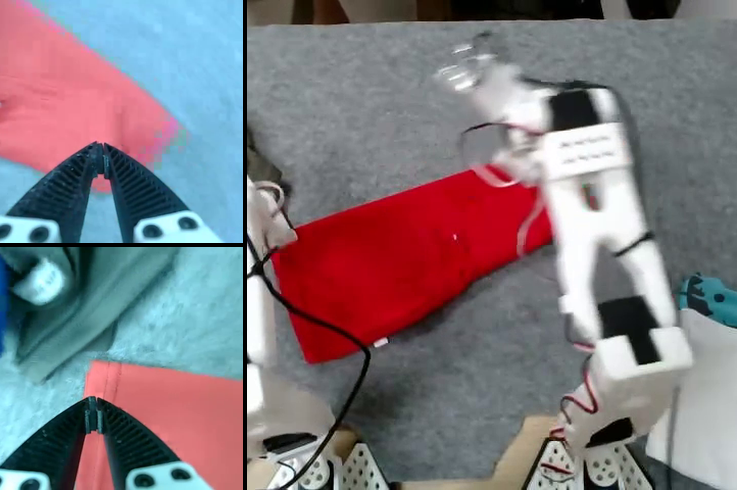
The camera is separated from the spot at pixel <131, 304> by 5.4 inches.
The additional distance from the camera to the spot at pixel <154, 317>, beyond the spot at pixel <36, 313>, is 0.8 inches.
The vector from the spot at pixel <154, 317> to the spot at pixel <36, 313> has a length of 2.7 inches.
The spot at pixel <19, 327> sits 5.2 inches from the camera.
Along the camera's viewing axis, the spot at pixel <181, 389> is 5.8 inches out.
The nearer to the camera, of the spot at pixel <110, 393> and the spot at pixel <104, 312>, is the spot at pixel <104, 312>.
